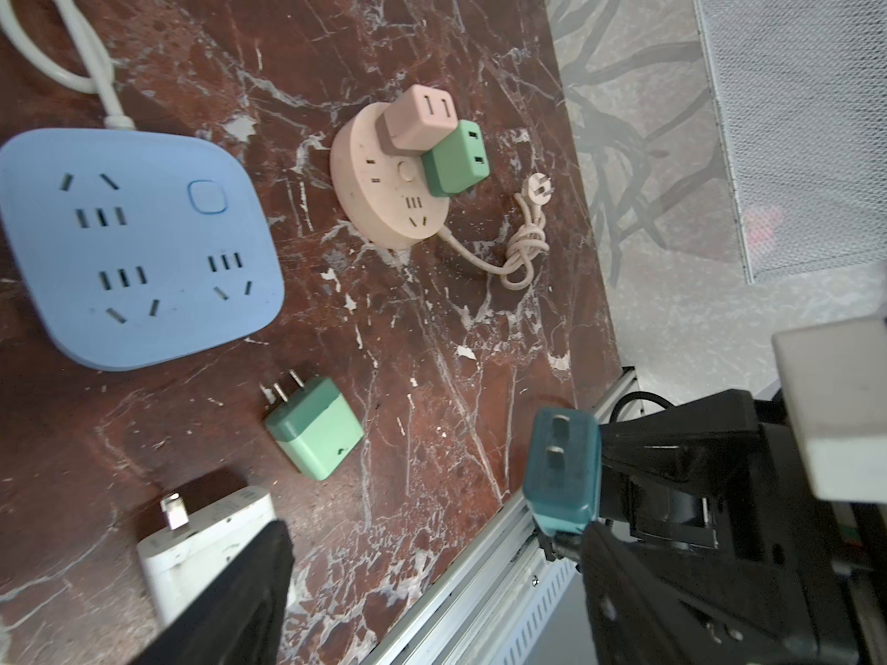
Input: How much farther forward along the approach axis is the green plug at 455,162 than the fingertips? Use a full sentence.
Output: Counting only the direction the gripper points, the green plug at 455,162 is ahead of the jaw tips by 25.2 cm.
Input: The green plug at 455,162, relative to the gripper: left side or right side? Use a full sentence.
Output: To center on the green plug at 455,162, the arm must translate right.
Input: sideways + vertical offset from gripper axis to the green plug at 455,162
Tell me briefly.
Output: Move 1.6 cm to the right and 6.7 cm up.
